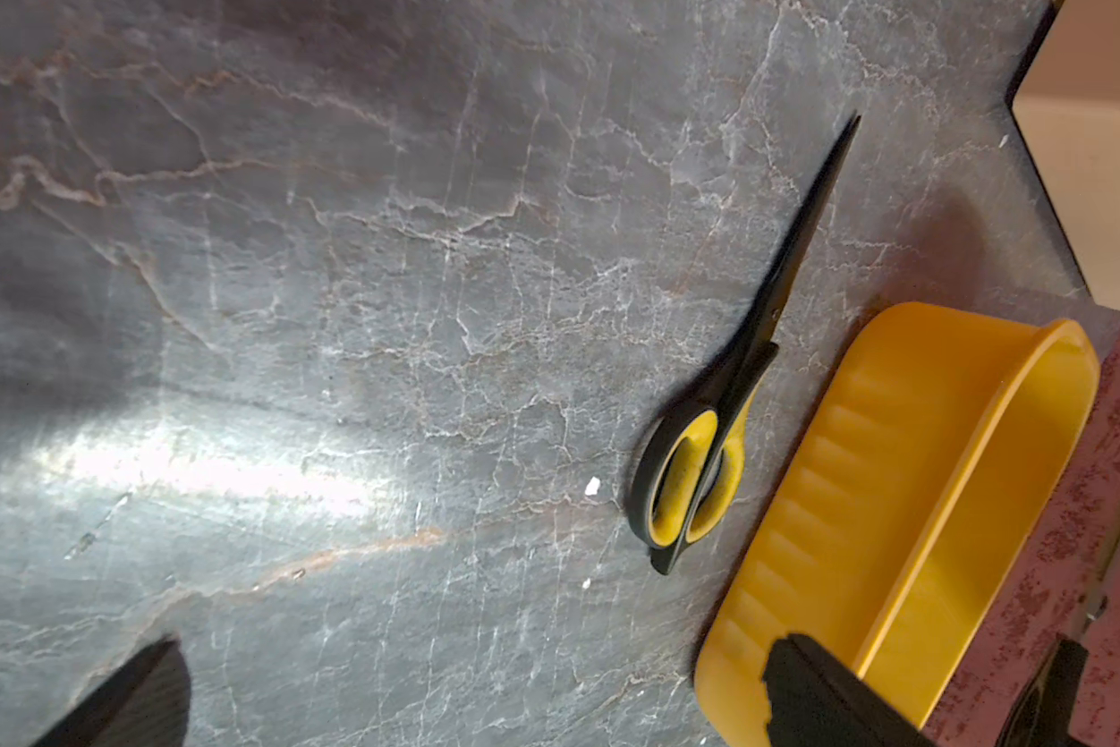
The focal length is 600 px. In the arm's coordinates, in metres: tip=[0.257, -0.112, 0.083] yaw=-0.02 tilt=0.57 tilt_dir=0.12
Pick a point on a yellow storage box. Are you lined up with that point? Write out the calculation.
Yellow storage box: at (939, 440)
Spot straight below the gripper: (321, 442)
Error right in the image ≈ 0.227 m
Error up in the image ≈ -0.046 m
Image right, in the arm's axes = (cos(yaw), sin(yaw)) = (cos(-0.02), sin(-0.02)) = (1.000, -0.020)
Image up, in the arm's axes = (-sin(yaw), cos(yaw)) = (0.020, 1.000)
Move = error right * image right + error up * image up = 0.227 * (1.000, -0.020) + (-0.046) * (0.020, 1.000) = (0.226, -0.051) m
New position = tip + move = (0.257, -0.112) + (0.226, -0.051) = (0.483, -0.163) m
Length of the move = sqrt(0.226^2 + (-0.051)^2) = 0.232 m
Lined up (within 0.02 m)? 0.232 >= 0.02, so no
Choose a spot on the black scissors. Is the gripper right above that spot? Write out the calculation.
Black scissors: at (689, 471)
Spot straight below the gripper: (321, 442)
Error right in the image ≈ 0.135 m
Error up in the image ≈ -0.051 m
Image right, in the arm's axes = (cos(yaw), sin(yaw)) = (cos(-0.02), sin(-0.02)) = (1.000, -0.020)
Image up, in the arm's axes = (-sin(yaw), cos(yaw)) = (0.020, 1.000)
Move = error right * image right + error up * image up = 0.135 * (1.000, -0.020) + (-0.051) * (0.020, 1.000) = (0.134, -0.054) m
New position = tip + move = (0.257, -0.112) + (0.134, -0.054) = (0.391, -0.166) m
Length of the move = sqrt(0.134^2 + (-0.054)^2) = 0.144 m
Lined up (within 0.02 m)? 0.144 >= 0.02, so no
